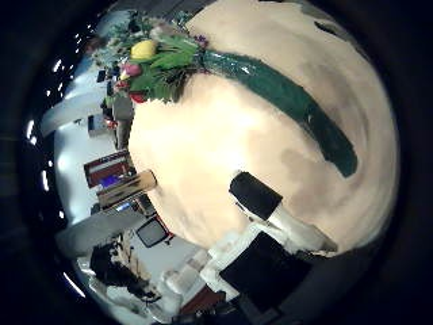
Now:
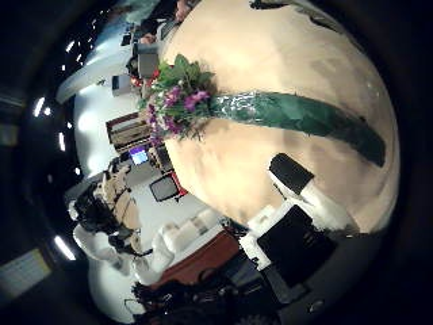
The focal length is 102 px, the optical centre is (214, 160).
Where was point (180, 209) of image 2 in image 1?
[173, 252]
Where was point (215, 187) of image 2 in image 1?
[203, 232]
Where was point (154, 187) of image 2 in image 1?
[142, 233]
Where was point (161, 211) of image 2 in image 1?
[155, 257]
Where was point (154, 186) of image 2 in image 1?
[141, 231]
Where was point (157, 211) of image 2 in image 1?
[150, 258]
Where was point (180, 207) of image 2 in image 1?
[172, 251]
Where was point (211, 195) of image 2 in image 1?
[201, 239]
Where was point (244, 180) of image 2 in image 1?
[224, 226]
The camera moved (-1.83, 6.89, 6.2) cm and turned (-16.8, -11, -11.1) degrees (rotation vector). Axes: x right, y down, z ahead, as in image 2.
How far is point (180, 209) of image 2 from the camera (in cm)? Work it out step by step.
Same point in image 1: (173, 252)
Lens distortion: too large to triangulate
Estimated depth ~ 198.9 cm
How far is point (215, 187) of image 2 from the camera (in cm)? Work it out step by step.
Same point in image 1: (203, 232)
Lens distortion: too large to triangulate
Estimated depth ~ 37.0 cm
